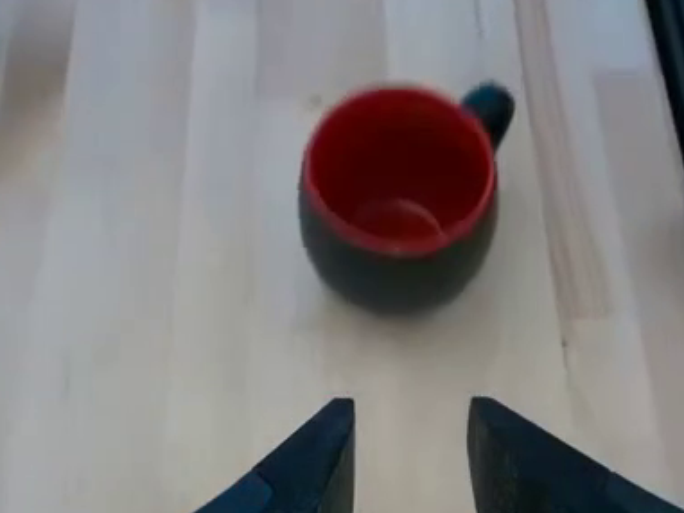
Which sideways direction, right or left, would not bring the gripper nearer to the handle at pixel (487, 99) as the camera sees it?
left
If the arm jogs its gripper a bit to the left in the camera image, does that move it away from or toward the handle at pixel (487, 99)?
away from
